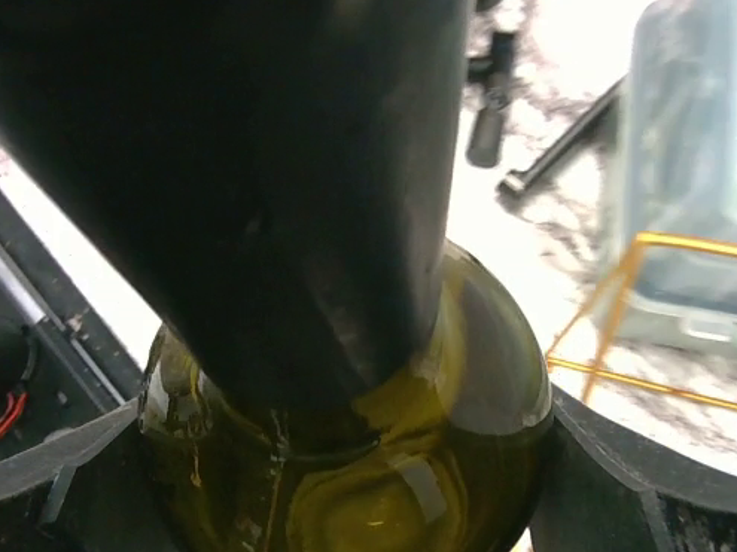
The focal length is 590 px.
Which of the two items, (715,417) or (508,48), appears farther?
(508,48)

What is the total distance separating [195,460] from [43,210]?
0.479 meters

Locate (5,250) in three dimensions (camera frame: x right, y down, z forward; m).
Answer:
(-0.302, -0.021, 0.492)

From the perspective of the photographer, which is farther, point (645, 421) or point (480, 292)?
point (645, 421)

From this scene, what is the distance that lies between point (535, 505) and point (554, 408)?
0.061 ft

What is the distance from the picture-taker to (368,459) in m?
0.091

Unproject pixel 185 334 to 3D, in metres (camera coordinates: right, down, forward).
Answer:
(-0.023, 0.007, 0.073)

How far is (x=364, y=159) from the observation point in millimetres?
53

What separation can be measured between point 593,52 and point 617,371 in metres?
0.283

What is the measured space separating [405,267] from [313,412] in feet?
0.103

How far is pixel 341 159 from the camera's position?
51 mm

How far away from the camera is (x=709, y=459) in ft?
1.260

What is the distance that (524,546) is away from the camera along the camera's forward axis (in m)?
0.373

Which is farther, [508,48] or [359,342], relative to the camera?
[508,48]

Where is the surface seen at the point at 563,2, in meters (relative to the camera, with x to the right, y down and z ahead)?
(0.177, -0.248, 0.533)

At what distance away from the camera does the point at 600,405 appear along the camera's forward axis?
0.403 metres

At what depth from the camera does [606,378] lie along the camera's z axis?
0.409m

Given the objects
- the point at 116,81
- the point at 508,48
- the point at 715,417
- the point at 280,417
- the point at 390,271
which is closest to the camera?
the point at 116,81

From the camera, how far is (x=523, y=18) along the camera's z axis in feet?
1.739

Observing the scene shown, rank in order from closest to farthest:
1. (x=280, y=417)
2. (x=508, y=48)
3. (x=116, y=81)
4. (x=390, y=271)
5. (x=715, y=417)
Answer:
1. (x=116, y=81)
2. (x=390, y=271)
3. (x=280, y=417)
4. (x=715, y=417)
5. (x=508, y=48)

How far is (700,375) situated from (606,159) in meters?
0.181

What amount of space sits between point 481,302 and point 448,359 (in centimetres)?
1.5

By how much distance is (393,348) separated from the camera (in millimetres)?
82
